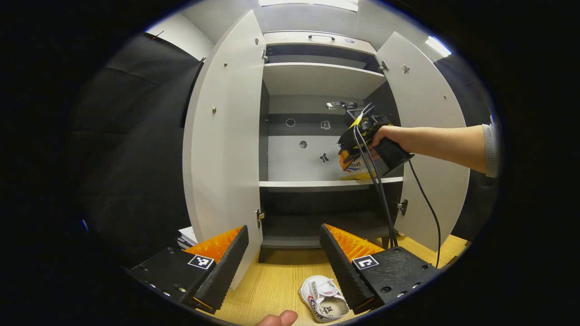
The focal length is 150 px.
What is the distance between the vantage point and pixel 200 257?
6.7 cm

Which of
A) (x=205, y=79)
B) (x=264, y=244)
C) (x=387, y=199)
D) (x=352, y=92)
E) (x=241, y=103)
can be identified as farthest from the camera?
(x=352, y=92)

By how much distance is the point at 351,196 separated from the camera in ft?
1.995

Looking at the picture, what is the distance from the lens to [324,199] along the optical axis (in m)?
0.611

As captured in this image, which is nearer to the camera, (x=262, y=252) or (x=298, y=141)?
(x=262, y=252)

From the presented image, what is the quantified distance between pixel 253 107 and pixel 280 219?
458 mm

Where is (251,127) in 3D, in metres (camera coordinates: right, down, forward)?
(-0.090, -0.104, 0.324)

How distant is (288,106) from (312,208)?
1.773 ft

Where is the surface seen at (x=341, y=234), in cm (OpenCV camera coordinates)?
(5.0, 7.6, 11.9)

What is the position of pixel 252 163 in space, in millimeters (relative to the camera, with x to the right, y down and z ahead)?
(-86, -5, 330)

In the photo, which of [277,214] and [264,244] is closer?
[264,244]

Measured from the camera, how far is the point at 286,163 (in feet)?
2.086

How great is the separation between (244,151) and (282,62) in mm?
580

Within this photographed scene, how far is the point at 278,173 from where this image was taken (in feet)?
2.095

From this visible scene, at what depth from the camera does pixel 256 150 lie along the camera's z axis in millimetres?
367

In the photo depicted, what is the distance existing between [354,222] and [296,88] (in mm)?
673

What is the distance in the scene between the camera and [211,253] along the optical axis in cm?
8.3

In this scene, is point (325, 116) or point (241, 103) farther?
point (325, 116)

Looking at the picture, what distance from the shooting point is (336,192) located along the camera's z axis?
609 mm

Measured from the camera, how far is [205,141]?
148mm

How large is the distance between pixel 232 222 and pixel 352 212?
1.766 ft

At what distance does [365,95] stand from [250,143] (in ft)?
2.011

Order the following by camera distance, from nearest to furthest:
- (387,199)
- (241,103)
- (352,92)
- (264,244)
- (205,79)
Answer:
(205,79), (241,103), (264,244), (387,199), (352,92)
